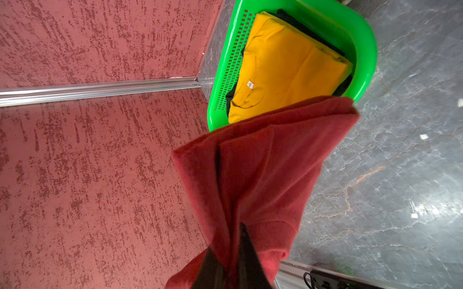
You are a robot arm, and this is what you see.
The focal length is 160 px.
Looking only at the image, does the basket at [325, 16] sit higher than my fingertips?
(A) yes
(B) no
A
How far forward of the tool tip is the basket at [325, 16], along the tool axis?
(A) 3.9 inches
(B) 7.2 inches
B
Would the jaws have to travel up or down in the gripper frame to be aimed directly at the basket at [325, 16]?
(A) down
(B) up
B
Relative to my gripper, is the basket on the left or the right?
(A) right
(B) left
A
